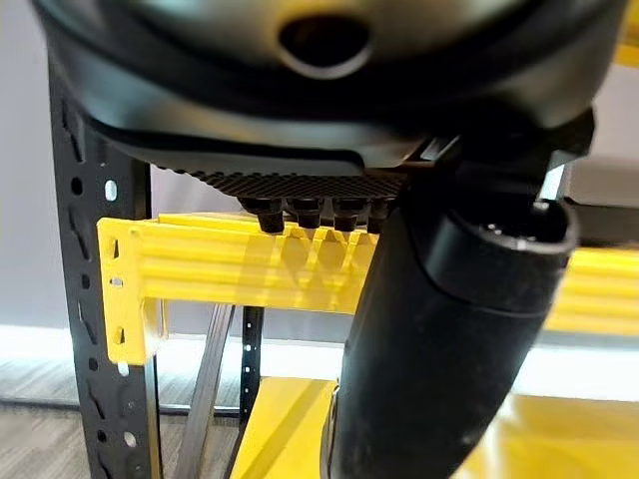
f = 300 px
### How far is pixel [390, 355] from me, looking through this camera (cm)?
7.7

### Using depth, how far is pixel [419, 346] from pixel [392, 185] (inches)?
1.6

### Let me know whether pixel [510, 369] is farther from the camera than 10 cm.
No.

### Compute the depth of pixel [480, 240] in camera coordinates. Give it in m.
0.058

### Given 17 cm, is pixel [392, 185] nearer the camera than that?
Yes.

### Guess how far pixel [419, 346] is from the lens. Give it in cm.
7.2

